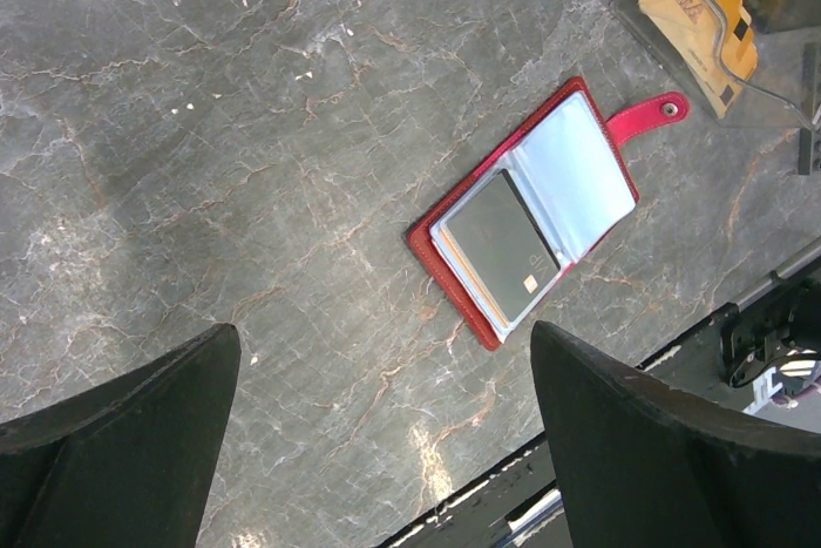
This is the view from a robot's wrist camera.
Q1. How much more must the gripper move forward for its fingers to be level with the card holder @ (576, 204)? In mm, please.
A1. I'd say 164 millimeters.

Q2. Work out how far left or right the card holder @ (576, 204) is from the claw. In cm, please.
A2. Probably 13 centimeters right.

